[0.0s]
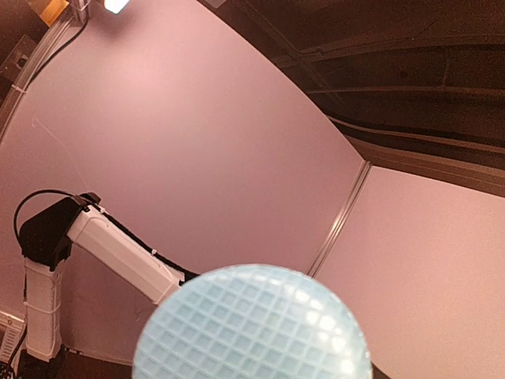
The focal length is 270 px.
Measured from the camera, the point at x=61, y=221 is 28.7 cm away.
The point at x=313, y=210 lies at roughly 88.5 cm from the camera.
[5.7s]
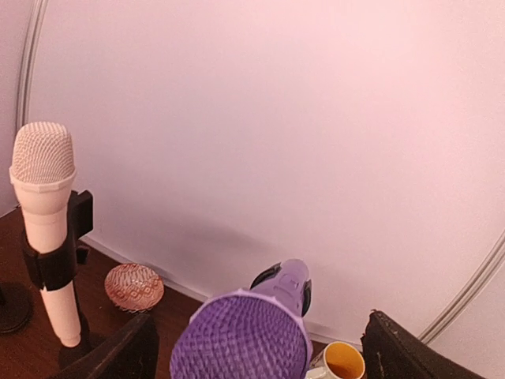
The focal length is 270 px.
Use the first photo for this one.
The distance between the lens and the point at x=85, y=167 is 50.6 cm.
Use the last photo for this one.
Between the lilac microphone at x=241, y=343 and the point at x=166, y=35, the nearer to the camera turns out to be the lilac microphone at x=241, y=343.
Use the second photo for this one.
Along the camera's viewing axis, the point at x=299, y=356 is 7.6 cm out.
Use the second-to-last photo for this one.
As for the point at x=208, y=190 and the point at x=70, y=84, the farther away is the point at x=208, y=190.
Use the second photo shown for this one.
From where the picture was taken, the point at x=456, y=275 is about 48.1 cm away.
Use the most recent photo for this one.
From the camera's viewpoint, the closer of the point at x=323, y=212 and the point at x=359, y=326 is the point at x=323, y=212.
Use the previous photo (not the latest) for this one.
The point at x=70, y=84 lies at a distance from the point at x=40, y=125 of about 10.9 cm.
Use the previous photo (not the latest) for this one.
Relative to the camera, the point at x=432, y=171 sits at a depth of 195.1 cm.
